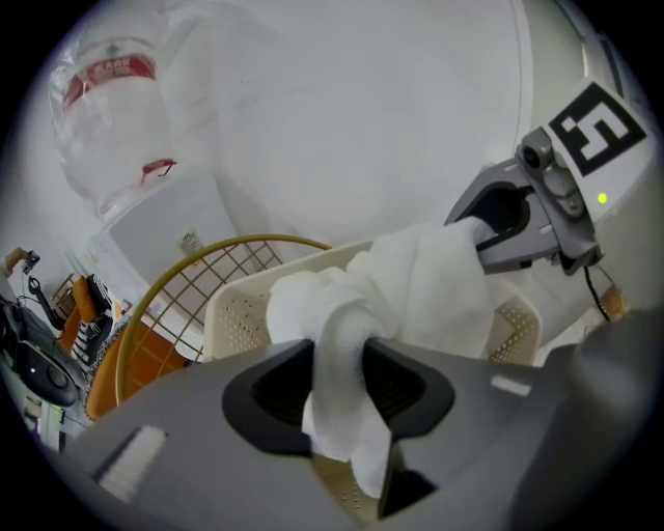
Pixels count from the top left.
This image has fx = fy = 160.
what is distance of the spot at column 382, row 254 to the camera 12.4 cm
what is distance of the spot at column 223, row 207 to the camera 34.1 cm
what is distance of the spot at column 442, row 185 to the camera 37.9 cm
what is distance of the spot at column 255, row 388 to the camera 4.3 cm
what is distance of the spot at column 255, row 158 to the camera 30.1 cm
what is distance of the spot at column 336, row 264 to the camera 21.7 cm
